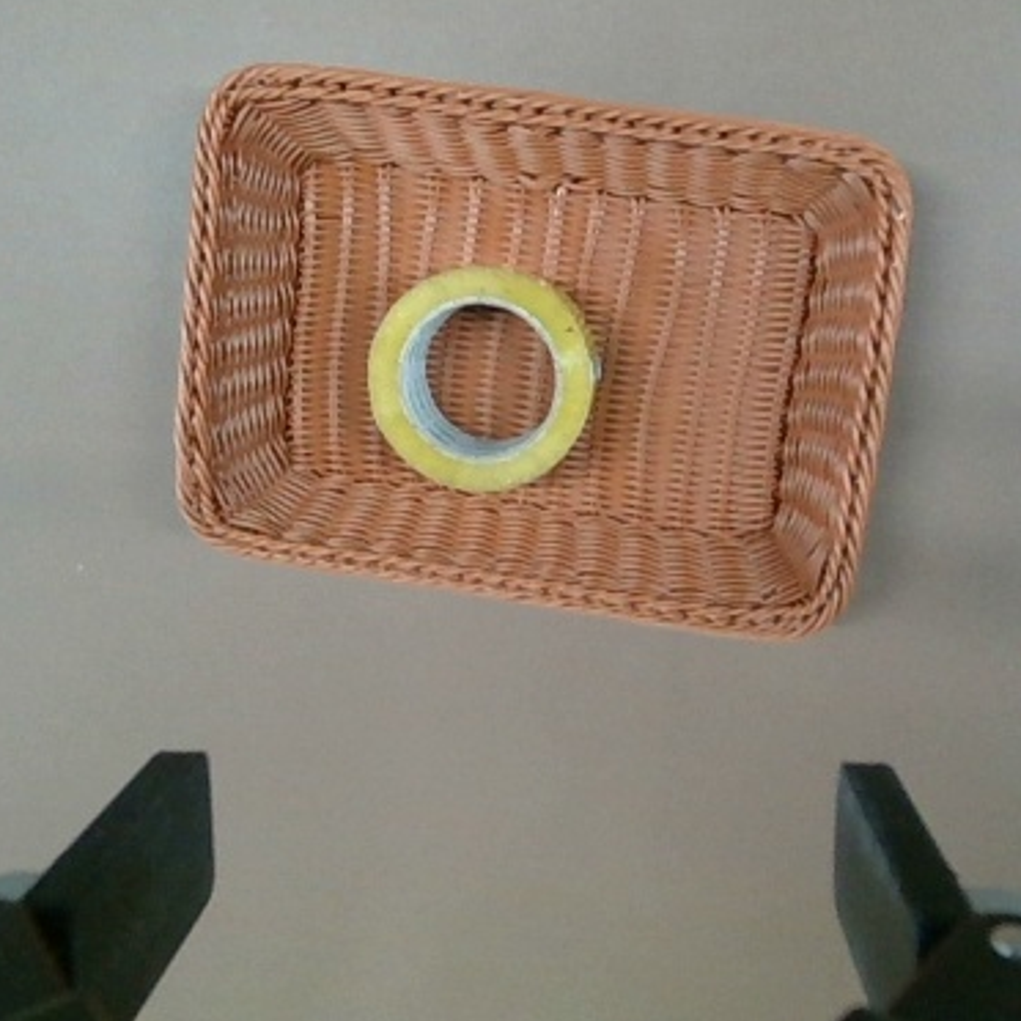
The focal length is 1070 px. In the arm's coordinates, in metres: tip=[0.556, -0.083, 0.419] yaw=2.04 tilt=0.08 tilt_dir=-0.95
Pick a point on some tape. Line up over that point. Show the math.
Tape: at (470, 462)
Where the gripper would land: (638, 454)
Error right in the picture: about -0.085 m
Error up in the picture: about 0.001 m
Picture right, in the arm's axes = (cos(yaw), sin(yaw)) = (cos(2.04), sin(2.04)) = (-0.452, 0.892)
Picture up, in the arm's axes = (-sin(yaw), cos(yaw)) = (-0.892, -0.452)
Move = error right * picture right + error up * picture up = -0.085 * (-0.452, 0.892) + 0.001 * (-0.892, -0.452) = (0.038, -0.076) m
Target = tip + move = (0.556, -0.083) + (0.038, -0.076) = (0.594, -0.159) m
Distance to move = sqrt(0.038^2 + (-0.076)^2) = 0.085 m
Already lined up (within 0.02 m)? 0.085 >= 0.02, so no
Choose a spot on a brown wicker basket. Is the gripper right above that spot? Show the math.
Brown wicker basket: at (728, 256)
Where the gripper would land: (638, 454)
Error right in the picture: about 0.050 m
Error up in the picture: about 0.105 m
Picture right, in the arm's axes = (cos(yaw), sin(yaw)) = (cos(2.04), sin(2.04)) = (-0.452, 0.892)
Picture up, in the arm's axes = (-sin(yaw), cos(yaw)) = (-0.892, -0.452)
Move = error right * picture right + error up * picture up = 0.050 * (-0.452, 0.892) + 0.105 * (-0.892, -0.452) = (-0.116, -0.003) m
Target = tip + move = (0.556, -0.083) + (-0.116, -0.003) = (0.440, -0.086) m
Distance to move = sqrt((-0.116)^2 + (-0.003)^2) = 0.116 m
Lined up (within 0.02 m)? 0.116 >= 0.02, so no
